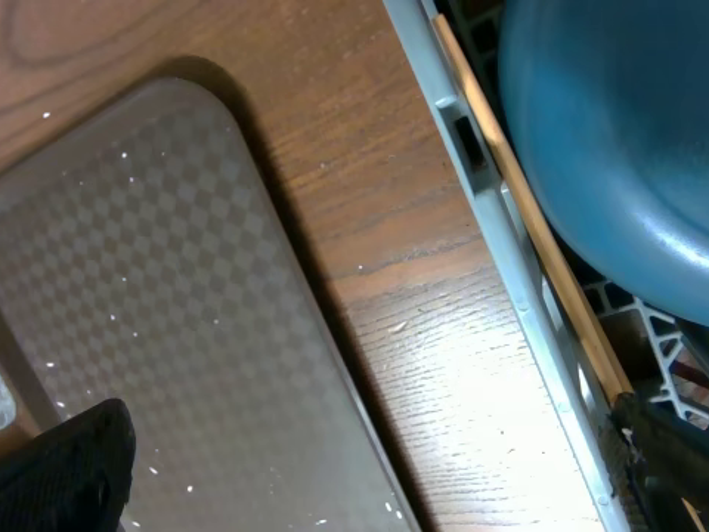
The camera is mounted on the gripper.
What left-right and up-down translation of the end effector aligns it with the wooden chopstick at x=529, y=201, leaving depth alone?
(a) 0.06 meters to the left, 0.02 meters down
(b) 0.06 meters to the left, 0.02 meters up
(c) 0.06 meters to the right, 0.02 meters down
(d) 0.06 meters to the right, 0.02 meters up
(d)
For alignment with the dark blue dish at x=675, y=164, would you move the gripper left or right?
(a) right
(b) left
(a)
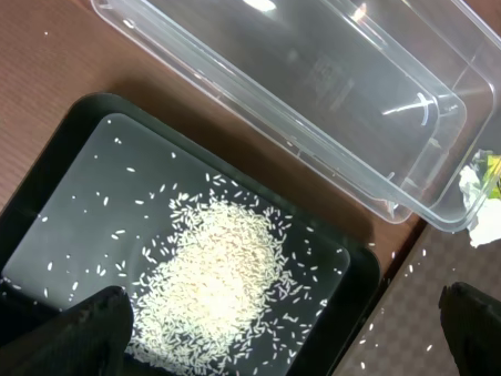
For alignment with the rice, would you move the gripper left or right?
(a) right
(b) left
(b)
